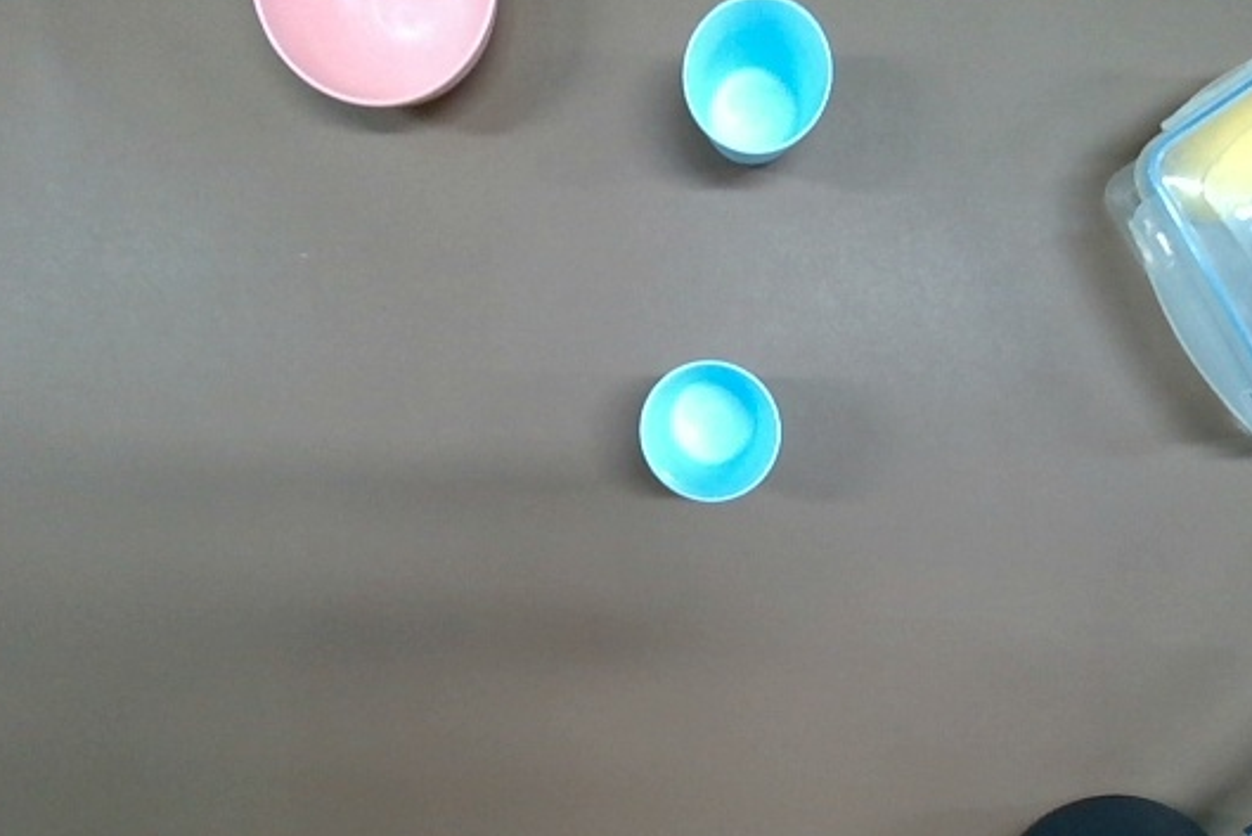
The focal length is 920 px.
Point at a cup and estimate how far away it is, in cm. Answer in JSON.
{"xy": [760, 72], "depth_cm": 51.0}
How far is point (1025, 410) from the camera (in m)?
0.565
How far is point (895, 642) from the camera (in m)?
0.596
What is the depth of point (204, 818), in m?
0.642
